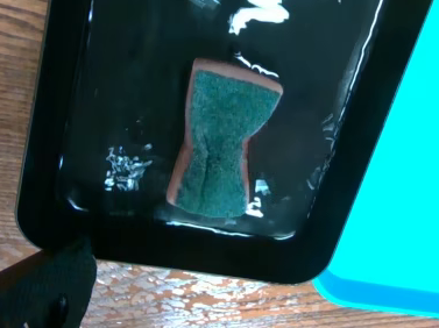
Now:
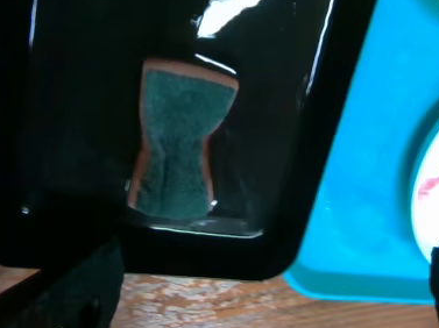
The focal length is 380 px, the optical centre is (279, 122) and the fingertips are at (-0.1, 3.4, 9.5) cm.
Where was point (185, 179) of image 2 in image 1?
[226, 179]
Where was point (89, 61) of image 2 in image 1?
[140, 58]
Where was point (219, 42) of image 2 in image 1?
[265, 47]
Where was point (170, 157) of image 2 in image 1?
[212, 157]
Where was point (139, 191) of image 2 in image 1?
[179, 188]
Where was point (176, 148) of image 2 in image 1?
[219, 148]
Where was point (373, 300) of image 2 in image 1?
[397, 312]
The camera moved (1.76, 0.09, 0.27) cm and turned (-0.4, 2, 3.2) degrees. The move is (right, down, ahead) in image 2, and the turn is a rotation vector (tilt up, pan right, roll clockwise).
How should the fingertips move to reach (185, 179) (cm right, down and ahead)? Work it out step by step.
In image 1: (226, 179)
Lens distortion: small
Without the rotation = (226, 179) rotated by (0.4, -2, -3.2) degrees = (216, 180)
Disparity in x = 216 - 185 = 31 px
Pixels from centre = 216 - 279 = -63 px
Depth = (focal length · move right - pixels from centre · move ahead) / disparity = (380 · 1.76 - (-63) · 0.27) / 31 = (668.8 - (-17.01)) / 31 = 685.81 / 31 = 22.1 cm
Right of the camera = (x - centre x) · depth / focal length = (185 - 279) · 22.1 / 380 = -5.5 cm
Down from the camera = (y - centre y) · depth / focal length = (179 - 122) · 22.1 / 380 = 3.3 cm
From the fingertips = (right, down, depth) - fingertips = (-5.5, 3.3, 22.1) - (-0.1, 3.4, 9.5) = (-5.4, -0.1, 12.6) cm
Between the fingers? no
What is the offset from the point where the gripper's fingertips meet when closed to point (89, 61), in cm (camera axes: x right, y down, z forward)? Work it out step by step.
In image 1: (140, 58)
Lens distortion: small
Without the rotation = (140, 58) rotated by (0.4, -2, -3.2) degrees = (121, 63)
Disparity in x = 121 - 89 = 32 px
Pixels from centre = 121 - 279 = -158 px
Depth = (focal length · move right - pixels from centre · move ahead) / disparity = (380 · 1.76 - (-158) · 0.27) / 32 = (668.8 - (-42.66)) / 32 = 711.46 / 32 = 22.2 cm
Right of the camera = (x - centre x) · depth / focal length = (89 - 279) · 22.2 / 380 = -11.1 cm
Down from the camera = (y - centre y) · depth / focal length = (61 - 122) · 22.2 / 380 = -3.6 cm
From the fingertips = (right, down, depth) - fingertips = (-11.1, -3.6, 22.2) - (-0.1, 3.4, 9.5) = (-11.0, -7.0, 12.7) cm
Between the fingers? no
